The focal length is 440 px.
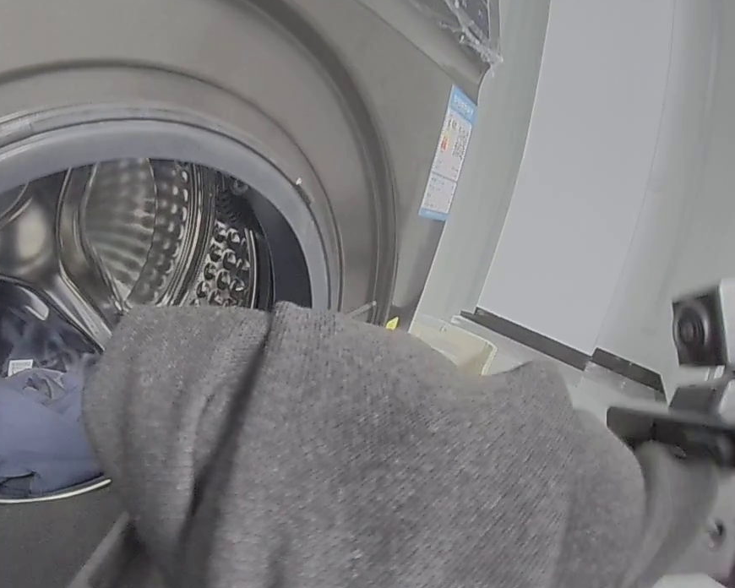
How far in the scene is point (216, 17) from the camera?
0.529 feet

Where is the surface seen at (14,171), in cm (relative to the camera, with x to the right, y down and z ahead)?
(-12.3, -4.0, 11.7)

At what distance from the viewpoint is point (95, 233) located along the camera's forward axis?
42.2cm

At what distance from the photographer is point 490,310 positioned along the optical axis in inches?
104.50

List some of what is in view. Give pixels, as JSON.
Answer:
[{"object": "grey garment", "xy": [358, 511]}]

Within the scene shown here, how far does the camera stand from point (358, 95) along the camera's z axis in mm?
253

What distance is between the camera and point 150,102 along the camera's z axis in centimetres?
15.6

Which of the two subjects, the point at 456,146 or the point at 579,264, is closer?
the point at 456,146

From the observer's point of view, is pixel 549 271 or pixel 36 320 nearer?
pixel 36 320

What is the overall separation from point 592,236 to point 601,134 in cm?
53.4

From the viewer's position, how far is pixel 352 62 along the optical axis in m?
0.234

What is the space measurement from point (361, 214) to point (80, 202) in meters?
0.309

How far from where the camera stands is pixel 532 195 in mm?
2470

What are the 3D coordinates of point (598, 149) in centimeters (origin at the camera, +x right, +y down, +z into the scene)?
(128.5, -70.9, 227.8)

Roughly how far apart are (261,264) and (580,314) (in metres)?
2.445

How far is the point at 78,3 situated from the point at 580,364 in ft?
8.852

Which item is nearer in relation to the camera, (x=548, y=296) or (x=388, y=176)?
(x=388, y=176)

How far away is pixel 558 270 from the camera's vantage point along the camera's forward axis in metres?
2.459
